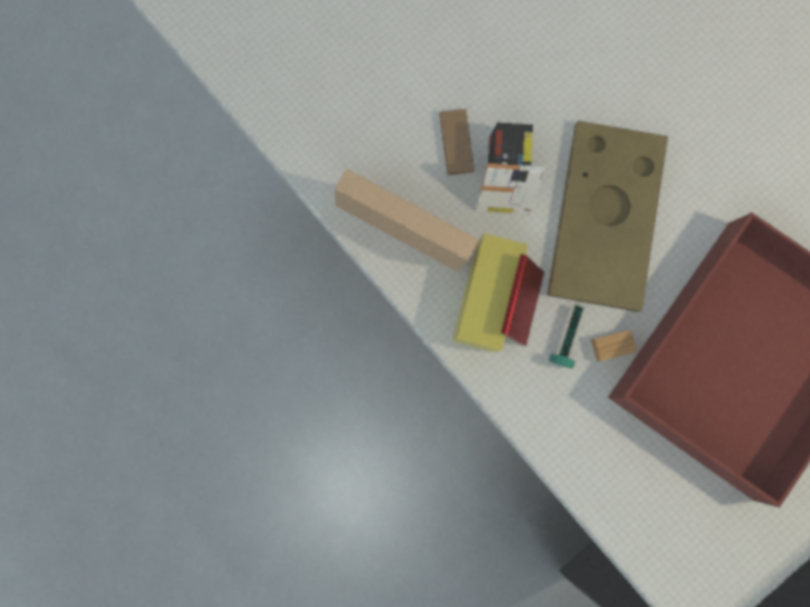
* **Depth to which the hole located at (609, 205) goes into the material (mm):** 10
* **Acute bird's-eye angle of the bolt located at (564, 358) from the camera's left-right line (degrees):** 72
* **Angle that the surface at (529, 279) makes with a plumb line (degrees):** 30
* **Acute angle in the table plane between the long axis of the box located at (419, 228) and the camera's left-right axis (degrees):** 28
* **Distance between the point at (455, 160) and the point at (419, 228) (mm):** 129
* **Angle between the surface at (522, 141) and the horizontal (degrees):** 0
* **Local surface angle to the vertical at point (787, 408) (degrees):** 90
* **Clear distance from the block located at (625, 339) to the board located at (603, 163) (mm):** 23
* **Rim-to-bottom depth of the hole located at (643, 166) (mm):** 9
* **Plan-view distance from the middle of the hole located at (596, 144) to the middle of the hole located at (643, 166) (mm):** 59
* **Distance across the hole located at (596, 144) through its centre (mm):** 21
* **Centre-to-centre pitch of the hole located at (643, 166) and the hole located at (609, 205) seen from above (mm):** 61
